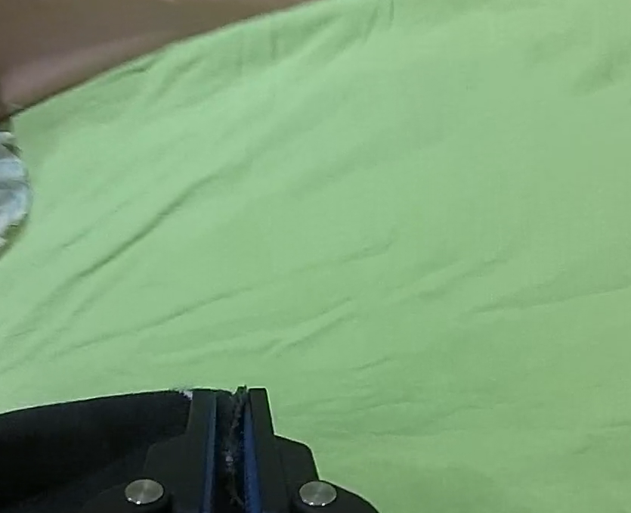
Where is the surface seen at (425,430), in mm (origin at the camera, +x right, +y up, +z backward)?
(44, -64, -163)

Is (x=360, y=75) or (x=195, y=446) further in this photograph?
(x=360, y=75)

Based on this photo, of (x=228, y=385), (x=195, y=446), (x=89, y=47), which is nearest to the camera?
(x=195, y=446)

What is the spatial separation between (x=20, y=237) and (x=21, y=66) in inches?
6.91

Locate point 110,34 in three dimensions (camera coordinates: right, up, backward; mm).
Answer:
(-173, 203, -352)

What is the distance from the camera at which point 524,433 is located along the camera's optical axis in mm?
152

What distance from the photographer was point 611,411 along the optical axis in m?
0.147

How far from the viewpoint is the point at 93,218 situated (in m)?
0.296

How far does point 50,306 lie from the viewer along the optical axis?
0.842ft

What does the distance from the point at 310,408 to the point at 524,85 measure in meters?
0.234

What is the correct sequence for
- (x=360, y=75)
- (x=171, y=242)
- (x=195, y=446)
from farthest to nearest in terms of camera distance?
(x=360, y=75)
(x=171, y=242)
(x=195, y=446)

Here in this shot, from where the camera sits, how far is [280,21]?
34.6 centimetres

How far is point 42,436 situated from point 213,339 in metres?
0.099

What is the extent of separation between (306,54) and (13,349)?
29.4cm

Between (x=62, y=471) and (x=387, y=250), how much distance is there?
167 mm

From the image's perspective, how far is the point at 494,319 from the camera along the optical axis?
0.608 feet

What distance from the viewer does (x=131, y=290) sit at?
245mm

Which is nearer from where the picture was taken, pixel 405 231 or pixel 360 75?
pixel 405 231

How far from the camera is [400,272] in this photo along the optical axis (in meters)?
0.211

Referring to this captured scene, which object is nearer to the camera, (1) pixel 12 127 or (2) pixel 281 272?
(2) pixel 281 272

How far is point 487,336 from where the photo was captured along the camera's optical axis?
18.2 cm

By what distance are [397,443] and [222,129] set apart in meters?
0.234

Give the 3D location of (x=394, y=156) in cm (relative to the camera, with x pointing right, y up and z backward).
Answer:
(4.6, 5.6, -25.5)
